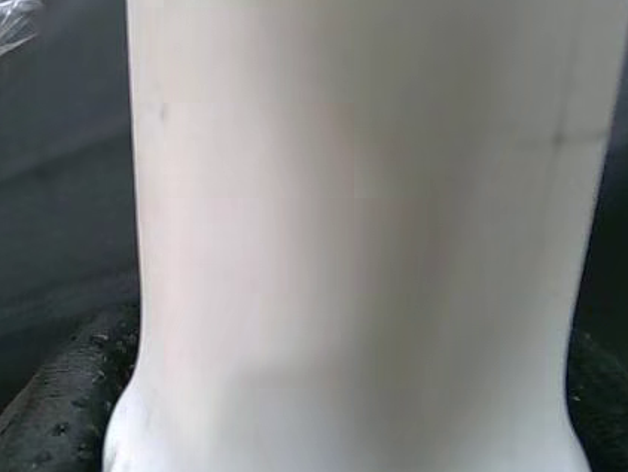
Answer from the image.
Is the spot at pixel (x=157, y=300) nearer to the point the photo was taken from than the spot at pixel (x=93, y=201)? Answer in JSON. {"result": true}
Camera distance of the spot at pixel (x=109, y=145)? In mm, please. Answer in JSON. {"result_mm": 224}
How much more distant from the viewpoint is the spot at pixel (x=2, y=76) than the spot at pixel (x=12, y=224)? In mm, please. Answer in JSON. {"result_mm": 70}
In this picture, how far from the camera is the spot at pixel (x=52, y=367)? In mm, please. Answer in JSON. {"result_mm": 67}
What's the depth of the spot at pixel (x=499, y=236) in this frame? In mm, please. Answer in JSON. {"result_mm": 62}
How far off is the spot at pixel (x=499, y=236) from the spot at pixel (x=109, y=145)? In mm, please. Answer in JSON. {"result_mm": 191}
